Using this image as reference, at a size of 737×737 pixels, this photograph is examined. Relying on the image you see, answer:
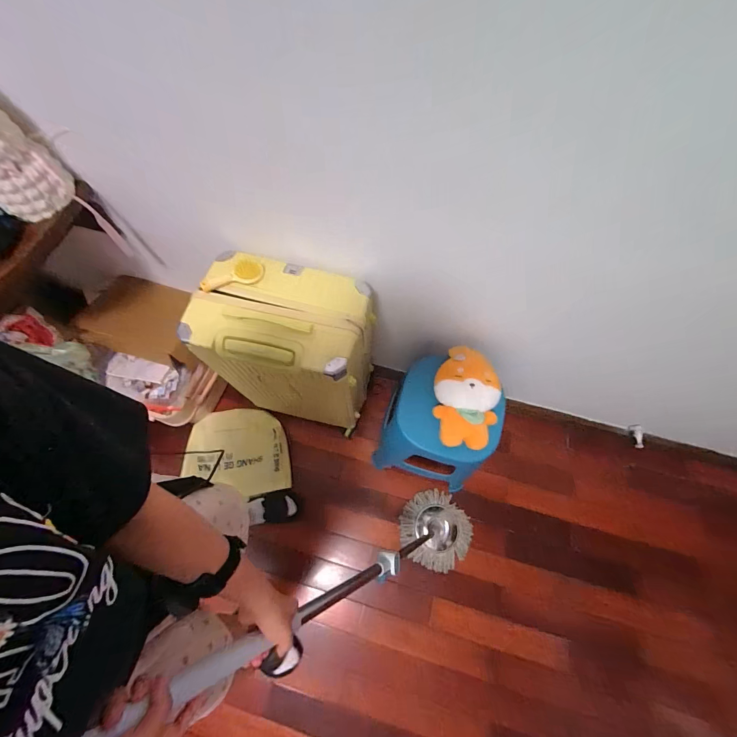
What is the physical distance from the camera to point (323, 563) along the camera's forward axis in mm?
1201

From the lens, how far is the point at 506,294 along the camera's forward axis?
0.83 m

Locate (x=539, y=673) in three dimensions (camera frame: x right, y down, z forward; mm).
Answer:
(563, 1003, 1071)

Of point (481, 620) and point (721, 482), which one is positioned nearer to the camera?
point (481, 620)

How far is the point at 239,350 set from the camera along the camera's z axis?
76.0 cm

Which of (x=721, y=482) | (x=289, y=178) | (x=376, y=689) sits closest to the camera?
(x=289, y=178)

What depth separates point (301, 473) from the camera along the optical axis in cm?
133.3

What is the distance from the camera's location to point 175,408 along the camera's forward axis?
3.671 feet

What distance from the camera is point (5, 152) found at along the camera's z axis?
655mm

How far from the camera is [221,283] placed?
2.638ft

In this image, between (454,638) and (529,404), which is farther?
(529,404)

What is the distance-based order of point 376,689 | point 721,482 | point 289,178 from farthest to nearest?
point 721,482, point 376,689, point 289,178

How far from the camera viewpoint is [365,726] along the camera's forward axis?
1.04 metres

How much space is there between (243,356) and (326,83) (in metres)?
0.58

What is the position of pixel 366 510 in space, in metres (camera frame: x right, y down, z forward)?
(-0.007, 0.560, 1.279)

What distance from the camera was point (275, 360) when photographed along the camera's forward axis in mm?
758

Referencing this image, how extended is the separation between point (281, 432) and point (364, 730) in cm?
99.7

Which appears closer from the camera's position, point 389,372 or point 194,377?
point 194,377

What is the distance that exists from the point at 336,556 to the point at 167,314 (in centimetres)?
108.6

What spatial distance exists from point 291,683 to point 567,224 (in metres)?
1.55

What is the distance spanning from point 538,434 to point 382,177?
3.991ft

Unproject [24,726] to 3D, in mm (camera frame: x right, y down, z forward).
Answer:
(-210, 218, 198)

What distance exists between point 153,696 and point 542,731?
1315 mm
